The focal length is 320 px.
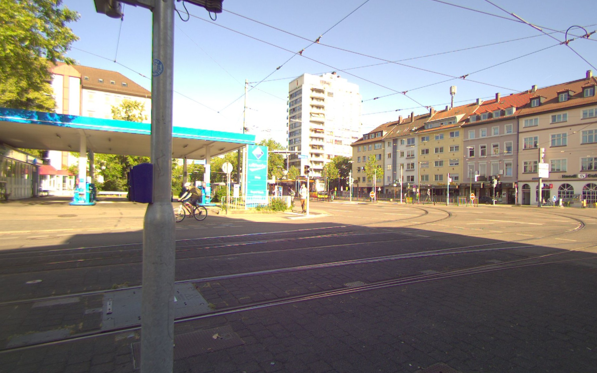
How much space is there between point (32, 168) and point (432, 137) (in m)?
67.0

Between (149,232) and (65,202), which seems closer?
(149,232)

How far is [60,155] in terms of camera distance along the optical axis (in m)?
48.4

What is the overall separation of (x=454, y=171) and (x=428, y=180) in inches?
248

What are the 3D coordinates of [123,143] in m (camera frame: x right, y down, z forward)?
(-14.61, -3.46, 27.19)

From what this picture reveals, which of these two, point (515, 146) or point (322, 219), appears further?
point (515, 146)

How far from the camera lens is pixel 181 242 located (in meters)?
7.89

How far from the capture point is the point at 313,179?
52.6 meters

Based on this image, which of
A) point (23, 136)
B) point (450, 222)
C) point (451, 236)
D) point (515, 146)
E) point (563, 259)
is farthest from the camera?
point (515, 146)

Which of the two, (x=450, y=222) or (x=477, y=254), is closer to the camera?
(x=477, y=254)

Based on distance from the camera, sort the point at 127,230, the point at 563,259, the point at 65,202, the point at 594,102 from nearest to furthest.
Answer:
the point at 563,259 → the point at 127,230 → the point at 65,202 → the point at 594,102

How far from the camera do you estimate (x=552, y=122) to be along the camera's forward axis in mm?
50065

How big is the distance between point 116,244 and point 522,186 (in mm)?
63999

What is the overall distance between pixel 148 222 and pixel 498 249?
12536mm

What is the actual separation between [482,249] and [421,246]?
1.42 meters

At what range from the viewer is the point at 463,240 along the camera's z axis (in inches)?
348

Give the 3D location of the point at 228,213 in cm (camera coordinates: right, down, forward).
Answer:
(-367, 136, 1706)

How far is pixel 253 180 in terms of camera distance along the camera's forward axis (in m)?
19.8

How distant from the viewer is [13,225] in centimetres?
1174

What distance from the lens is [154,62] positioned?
1685 millimetres

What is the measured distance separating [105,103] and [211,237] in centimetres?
5749

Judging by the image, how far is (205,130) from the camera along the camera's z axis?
22503 millimetres

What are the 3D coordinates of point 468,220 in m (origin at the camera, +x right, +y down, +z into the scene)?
(7.71, 1.48, 14.62)
